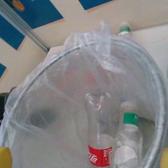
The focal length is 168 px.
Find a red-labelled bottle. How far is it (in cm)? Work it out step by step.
Pixel: (100, 138)
Endpoints: (87, 142), (113, 140)
Span in the image = √((113 − 87)² + (142 − 140)²) = 26 px
Physical span ≈ 5.7 cm
Distance = focal length × physical span / span in the image = 168 × 5.7 / 26 = 36.8 cm
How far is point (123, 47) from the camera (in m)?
0.232
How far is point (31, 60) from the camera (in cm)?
96.2
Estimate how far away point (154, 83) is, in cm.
17.4
